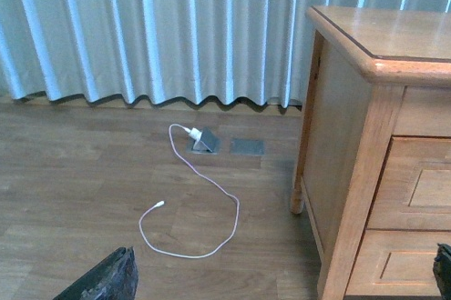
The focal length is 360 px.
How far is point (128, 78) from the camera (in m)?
1.52
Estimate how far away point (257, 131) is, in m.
1.44
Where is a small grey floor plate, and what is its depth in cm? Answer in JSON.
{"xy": [247, 147], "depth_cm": 132.5}
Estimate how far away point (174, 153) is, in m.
1.27
